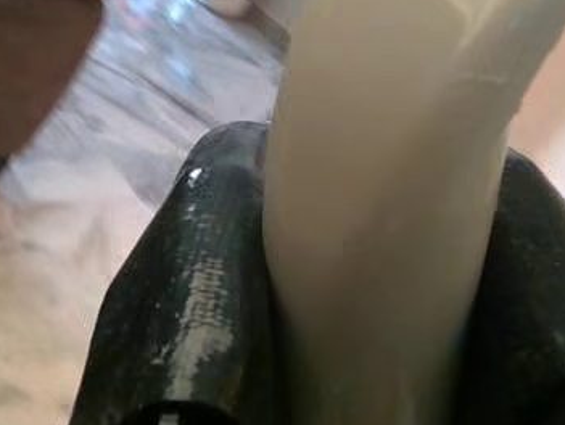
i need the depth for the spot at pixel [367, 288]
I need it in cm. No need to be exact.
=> 6 cm.
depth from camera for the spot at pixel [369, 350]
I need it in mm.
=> 63 mm, roughly.
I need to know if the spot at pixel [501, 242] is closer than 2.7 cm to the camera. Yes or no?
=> No
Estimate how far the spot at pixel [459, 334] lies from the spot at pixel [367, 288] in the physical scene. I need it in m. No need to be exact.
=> It comes to 0.01 m.
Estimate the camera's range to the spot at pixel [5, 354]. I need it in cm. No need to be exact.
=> The camera is 101 cm from the spot at pixel [5, 354].
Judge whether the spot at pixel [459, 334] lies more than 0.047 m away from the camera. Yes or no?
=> Yes
